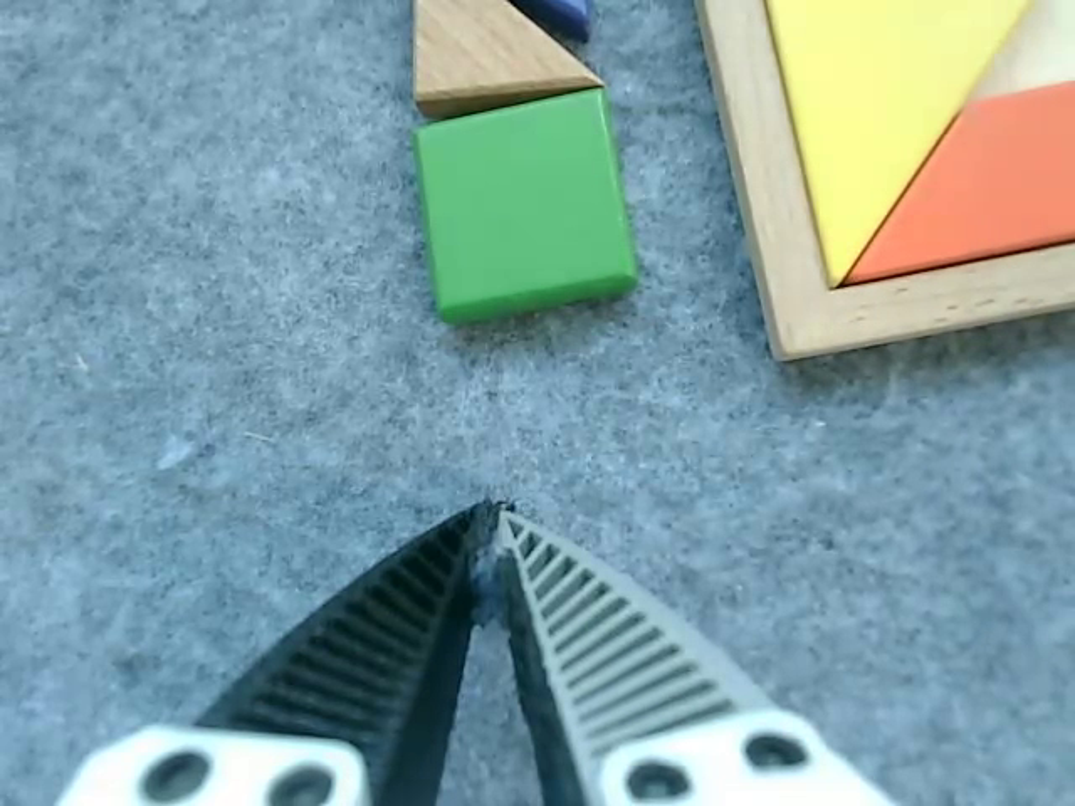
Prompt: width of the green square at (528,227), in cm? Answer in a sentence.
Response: That'd be about 3.4 cm.

